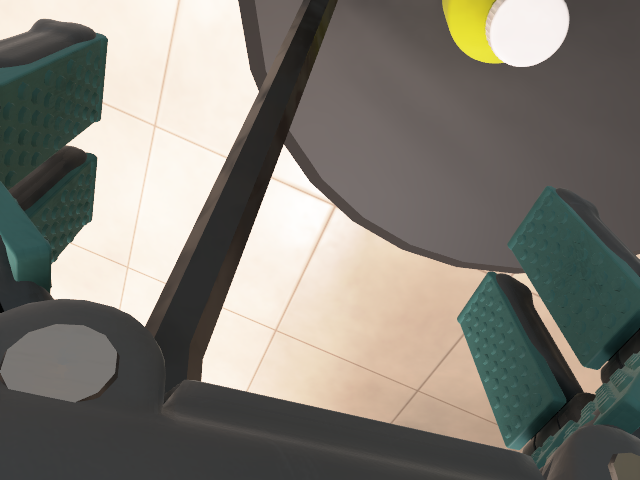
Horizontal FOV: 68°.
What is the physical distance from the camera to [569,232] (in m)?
0.112

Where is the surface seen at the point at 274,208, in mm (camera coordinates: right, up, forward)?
(-78, 54, 814)

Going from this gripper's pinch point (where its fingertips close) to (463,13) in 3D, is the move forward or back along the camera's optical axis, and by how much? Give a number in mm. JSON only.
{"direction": "forward", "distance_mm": 105}

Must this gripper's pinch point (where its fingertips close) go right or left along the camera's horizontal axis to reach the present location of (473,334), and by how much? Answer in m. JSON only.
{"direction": "right", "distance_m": 0.047}

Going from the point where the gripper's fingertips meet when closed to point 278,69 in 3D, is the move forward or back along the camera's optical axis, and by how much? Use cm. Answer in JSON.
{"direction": "forward", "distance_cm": 10.1}

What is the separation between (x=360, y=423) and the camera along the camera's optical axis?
4.7 cm

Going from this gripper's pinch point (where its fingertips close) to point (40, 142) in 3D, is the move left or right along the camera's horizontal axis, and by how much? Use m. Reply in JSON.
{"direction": "left", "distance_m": 0.050}

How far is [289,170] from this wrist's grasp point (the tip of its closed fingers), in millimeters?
652

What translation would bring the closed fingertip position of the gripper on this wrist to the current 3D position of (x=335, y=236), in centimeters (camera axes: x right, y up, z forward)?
(2.9, -0.4, 69.2)

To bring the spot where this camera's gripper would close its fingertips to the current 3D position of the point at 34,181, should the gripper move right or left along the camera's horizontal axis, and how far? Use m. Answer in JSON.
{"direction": "left", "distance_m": 0.060}

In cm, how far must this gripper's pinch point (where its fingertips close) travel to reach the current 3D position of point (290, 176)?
65.6

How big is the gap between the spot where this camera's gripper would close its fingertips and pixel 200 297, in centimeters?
4.9

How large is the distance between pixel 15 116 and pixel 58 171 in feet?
0.110

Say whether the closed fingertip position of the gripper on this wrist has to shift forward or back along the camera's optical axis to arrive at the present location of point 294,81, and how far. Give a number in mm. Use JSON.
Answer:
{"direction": "forward", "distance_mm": 99}

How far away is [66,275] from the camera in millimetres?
992

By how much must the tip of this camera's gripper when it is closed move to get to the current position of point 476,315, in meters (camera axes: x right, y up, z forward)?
(0.048, -0.033, 0.012)

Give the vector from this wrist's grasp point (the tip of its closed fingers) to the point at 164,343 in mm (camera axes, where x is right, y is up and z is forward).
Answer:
(-42, -40, 6)

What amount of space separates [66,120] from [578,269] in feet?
0.377

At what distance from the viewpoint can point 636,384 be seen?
6.4 cm

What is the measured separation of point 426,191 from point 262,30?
0.183 meters
